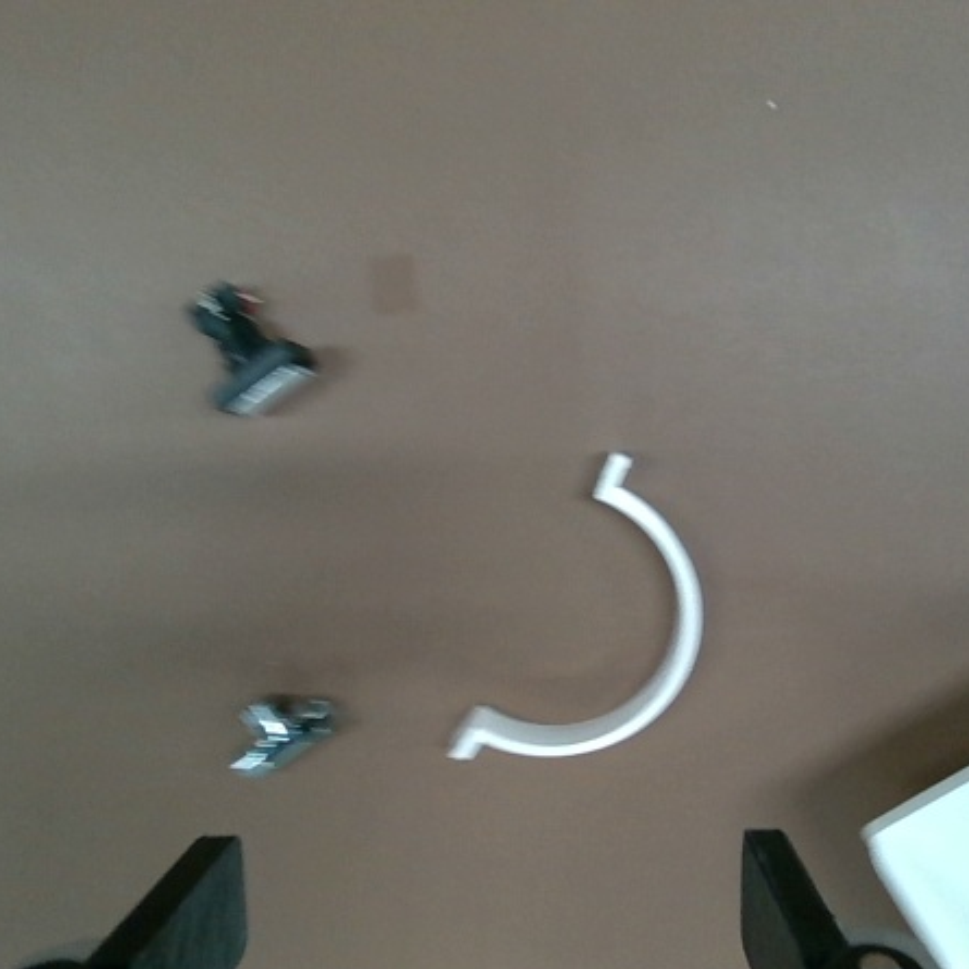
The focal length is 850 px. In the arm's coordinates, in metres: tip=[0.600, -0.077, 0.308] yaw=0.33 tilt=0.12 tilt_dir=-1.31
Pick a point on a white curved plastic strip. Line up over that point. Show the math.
White curved plastic strip: pixel (484, 728)
Going straight down, the gripper lands at: (537, 528)
Offset right in the image ≈ -0.031 m
Offset up in the image ≈ -0.112 m
Image right, in the arm's axes = (cos(yaw), sin(yaw)) = (cos(0.33), sin(0.33)) = (0.946, 0.324)
Image up, in the arm's axes = (-sin(yaw), cos(yaw)) = (-0.324, 0.946)
Move = offset right × image right + offset up × image up = -0.031 × (0.946, 0.324) + (-0.112) × (-0.324, 0.946) = (0.007, -0.116) m
Target = tip + move = (0.600, -0.077) + (0.007, -0.116) = (0.607, -0.193) m
Distance to move = √(0.007² + (-0.116)²) = 0.116 m
Lined up already (within 0.02 m)? 0.116 ≥ 0.02, so no
